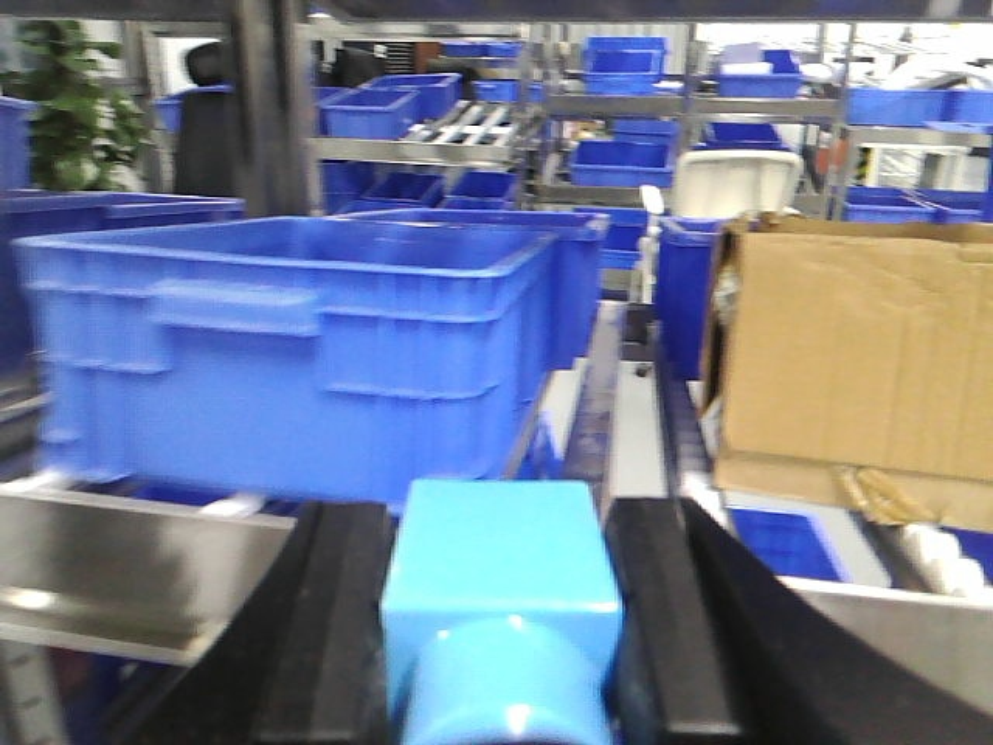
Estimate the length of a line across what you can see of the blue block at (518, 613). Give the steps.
Actual size ~ 2.8 cm
Edges: (382, 613), (621, 613)
Size in the image = 621 - 382 = 239 px
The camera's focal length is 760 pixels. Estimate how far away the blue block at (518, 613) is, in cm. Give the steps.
Distance from the camera = focal length * actual size / size in the image = 760 * 2.8 / 239 = 8.9 cm
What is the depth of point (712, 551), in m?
0.098
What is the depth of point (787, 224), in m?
0.564
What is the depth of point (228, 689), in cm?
7.5
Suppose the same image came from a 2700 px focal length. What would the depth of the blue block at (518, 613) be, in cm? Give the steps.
Distance from the camera = focal length * actual size / size in the image = 2700 * 2.8 / 239 = 31.6 cm
